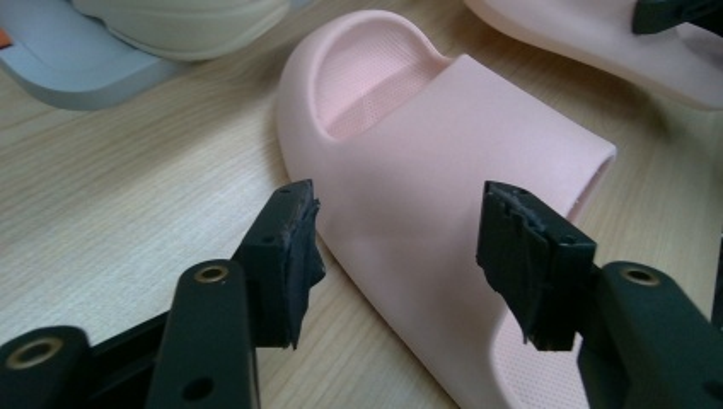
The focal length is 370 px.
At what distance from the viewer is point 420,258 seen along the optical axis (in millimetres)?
133

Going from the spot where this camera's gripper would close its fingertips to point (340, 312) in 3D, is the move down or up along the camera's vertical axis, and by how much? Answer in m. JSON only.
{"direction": "down", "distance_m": 0.039}

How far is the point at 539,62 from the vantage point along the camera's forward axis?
28.9cm

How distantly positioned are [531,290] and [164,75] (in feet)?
0.56

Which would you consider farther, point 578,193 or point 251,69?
point 251,69

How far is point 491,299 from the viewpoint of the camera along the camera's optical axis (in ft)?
0.34

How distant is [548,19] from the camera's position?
0.757 ft

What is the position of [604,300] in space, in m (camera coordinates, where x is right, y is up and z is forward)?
(0.044, -0.017, 0.066)

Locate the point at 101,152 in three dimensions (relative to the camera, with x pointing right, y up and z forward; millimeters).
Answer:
(-104, 21, 147)

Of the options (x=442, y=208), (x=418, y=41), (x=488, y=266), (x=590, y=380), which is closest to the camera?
(x=590, y=380)

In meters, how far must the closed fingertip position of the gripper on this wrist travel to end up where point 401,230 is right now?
0.02

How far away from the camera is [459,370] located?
0.455 feet

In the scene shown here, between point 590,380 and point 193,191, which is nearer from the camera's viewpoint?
point 590,380

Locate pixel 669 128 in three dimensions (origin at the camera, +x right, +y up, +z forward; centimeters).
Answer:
(27.6, 6.8, 32.9)

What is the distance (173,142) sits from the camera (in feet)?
0.52

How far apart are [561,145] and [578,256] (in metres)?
0.07

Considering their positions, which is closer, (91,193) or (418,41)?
(91,193)

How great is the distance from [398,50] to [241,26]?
3.02 inches

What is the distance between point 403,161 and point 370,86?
0.07 m

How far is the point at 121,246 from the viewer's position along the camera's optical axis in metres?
0.14

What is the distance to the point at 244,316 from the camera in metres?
0.06

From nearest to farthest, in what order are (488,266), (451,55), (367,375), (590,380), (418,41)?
(590,380)
(488,266)
(367,375)
(418,41)
(451,55)

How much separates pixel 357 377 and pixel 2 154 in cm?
15.8

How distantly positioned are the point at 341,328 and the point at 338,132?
0.09m

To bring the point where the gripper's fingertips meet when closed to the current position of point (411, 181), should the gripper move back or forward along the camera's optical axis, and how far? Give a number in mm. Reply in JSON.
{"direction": "forward", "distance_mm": 19}

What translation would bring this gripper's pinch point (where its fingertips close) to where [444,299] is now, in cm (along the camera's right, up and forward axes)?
(2.0, -2.6, 1.9)

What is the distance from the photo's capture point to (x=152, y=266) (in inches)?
5.44
